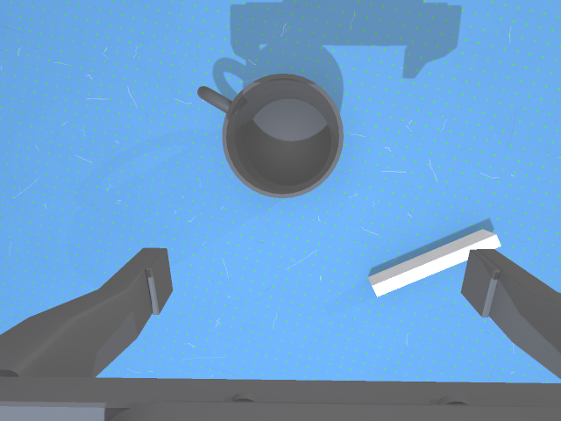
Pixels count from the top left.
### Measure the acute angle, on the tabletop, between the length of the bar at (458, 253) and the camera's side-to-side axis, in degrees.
26 deg

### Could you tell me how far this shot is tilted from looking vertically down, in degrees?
10 deg

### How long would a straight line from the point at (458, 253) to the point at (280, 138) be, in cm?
18.9 cm

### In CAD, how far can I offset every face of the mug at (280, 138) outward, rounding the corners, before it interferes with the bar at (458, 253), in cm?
10.8 cm

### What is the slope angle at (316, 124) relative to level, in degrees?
0 deg

